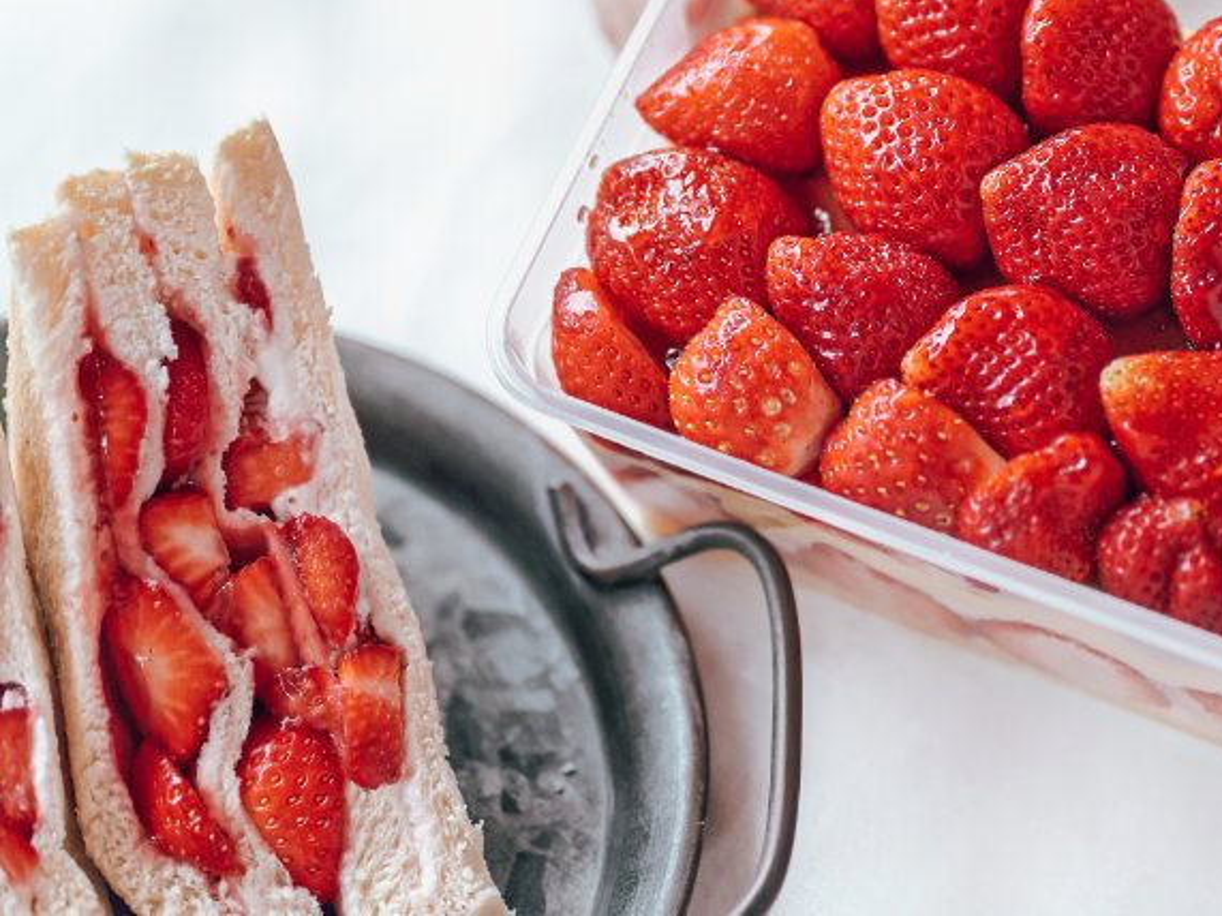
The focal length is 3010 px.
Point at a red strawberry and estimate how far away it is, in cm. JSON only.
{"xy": [683, 236], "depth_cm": 50.0}
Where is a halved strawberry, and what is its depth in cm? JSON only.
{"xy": [1015, 364], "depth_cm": 48.3}
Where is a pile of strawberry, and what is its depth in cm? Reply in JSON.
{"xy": [1075, 275], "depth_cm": 49.2}
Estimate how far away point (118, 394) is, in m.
0.503
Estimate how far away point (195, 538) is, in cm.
50.5
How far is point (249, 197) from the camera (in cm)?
51.6
